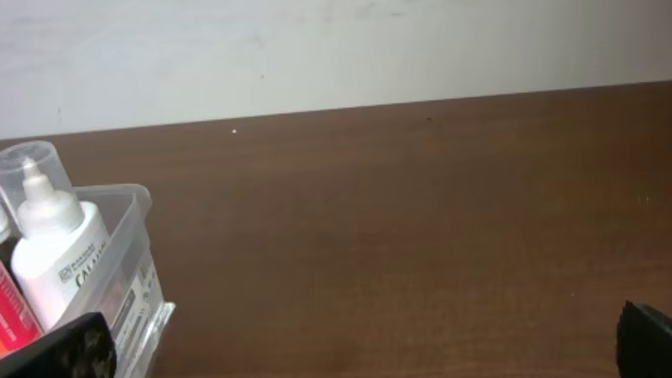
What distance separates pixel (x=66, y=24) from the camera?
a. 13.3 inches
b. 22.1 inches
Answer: b
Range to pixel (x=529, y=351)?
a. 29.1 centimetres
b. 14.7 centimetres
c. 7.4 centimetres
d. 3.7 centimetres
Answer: a
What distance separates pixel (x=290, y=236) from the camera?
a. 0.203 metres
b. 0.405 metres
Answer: b
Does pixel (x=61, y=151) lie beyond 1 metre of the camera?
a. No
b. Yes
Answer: a
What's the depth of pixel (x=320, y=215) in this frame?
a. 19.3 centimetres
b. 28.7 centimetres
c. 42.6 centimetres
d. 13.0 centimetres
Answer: c
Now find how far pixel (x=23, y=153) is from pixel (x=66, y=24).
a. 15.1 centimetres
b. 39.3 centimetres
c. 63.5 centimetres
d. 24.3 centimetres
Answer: b
